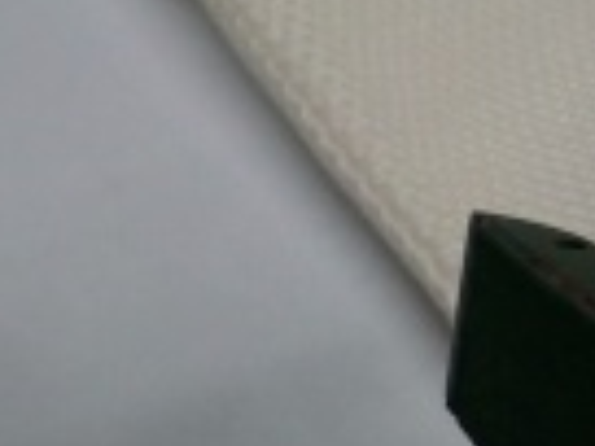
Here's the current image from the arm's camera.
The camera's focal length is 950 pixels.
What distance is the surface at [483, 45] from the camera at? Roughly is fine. The surface at [483, 45] sits about 8 inches away.
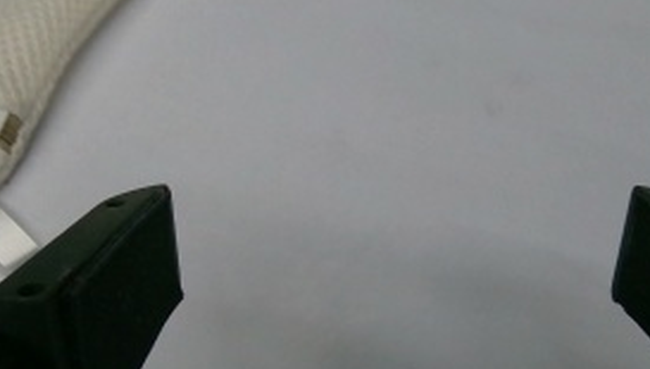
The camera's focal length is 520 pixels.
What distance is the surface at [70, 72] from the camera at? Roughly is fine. The surface at [70, 72] sits about 8 inches away.
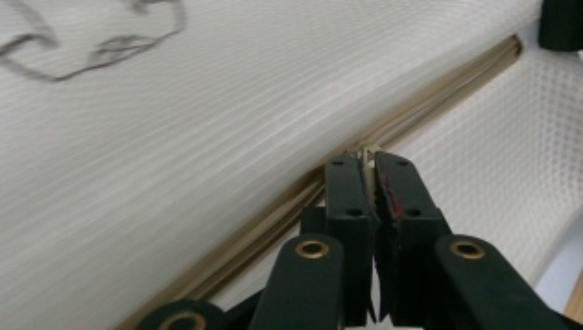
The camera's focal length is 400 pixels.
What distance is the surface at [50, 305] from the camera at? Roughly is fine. The surface at [50, 305] sits about 4 inches away.
